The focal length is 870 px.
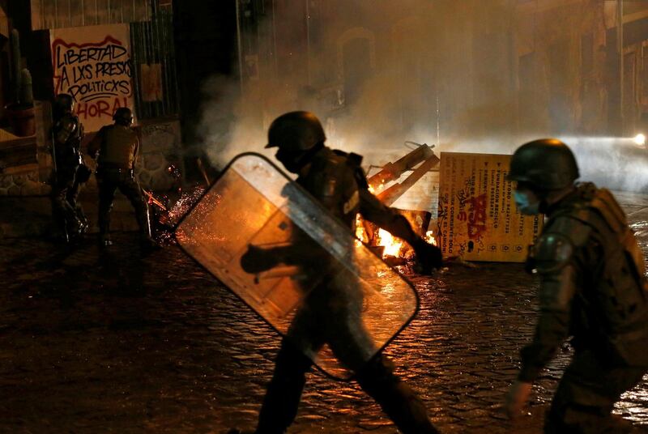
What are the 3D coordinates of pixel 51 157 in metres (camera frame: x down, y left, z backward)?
(-0.90, 4.11, -13.12)

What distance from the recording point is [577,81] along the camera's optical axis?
23234mm

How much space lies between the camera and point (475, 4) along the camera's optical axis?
21.4 metres

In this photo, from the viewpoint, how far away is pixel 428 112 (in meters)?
22.1

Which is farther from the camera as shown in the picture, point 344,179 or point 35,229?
point 35,229

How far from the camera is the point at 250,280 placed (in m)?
4.12

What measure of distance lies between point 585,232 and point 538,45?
20.4 m

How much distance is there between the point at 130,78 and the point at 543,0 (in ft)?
38.9

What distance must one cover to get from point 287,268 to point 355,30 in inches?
665

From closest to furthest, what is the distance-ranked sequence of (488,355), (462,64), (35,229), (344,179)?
(344,179), (488,355), (35,229), (462,64)

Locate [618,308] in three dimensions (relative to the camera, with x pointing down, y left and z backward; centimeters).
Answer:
(35, -115, -338)

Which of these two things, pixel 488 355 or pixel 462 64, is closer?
pixel 488 355

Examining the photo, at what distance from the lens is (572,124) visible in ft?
76.0

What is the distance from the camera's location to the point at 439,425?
5020mm

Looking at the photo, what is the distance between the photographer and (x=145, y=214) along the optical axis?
440 inches

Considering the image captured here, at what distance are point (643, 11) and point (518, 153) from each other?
76.4ft

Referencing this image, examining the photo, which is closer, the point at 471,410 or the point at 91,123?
the point at 471,410

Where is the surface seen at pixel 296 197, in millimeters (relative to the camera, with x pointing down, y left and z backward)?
(-86, 122, -3922)

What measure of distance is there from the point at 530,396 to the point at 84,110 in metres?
11.5

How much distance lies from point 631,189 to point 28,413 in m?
14.5

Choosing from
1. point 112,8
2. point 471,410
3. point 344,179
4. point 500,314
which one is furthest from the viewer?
point 112,8

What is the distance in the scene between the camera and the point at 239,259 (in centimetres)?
408

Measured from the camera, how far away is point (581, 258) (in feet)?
10.9
